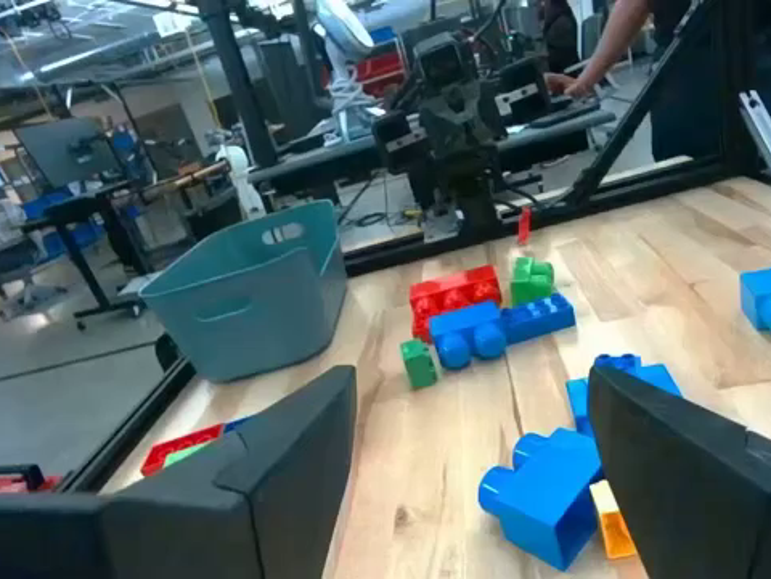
> Suppose the chunky blue brick at <542, 316> gets nudged to the left in the picture; would it end up more centred?
Yes
> Poking the chunky blue brick at <542, 316> so it moves away from the image's vertical centre line: right or left side?
Left
> To lose sight of the small yellow block at <612, 546> as quickly as possible by panning, which way should the camera go, right or left?
Left
> If a flash went off at the camera, which object would its light reach first, the chunky blue brick at <542, 316> or the small yellow block at <612, 546>?
The small yellow block
